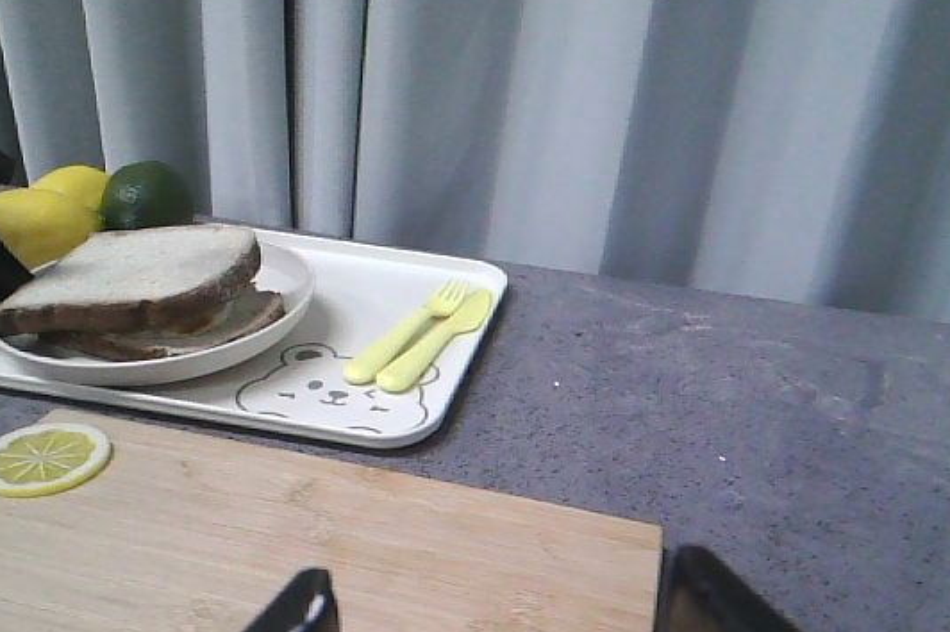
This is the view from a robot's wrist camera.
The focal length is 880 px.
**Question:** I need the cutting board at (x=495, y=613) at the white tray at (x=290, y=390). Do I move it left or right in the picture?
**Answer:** Left

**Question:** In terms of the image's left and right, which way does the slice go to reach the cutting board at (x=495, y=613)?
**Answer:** Right

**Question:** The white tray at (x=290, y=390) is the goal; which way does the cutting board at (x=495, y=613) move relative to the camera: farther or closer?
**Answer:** Farther

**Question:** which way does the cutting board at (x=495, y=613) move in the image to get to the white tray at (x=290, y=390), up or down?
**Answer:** Up

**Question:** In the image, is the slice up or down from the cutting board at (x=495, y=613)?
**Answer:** Up

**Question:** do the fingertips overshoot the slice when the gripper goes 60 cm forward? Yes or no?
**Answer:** Yes

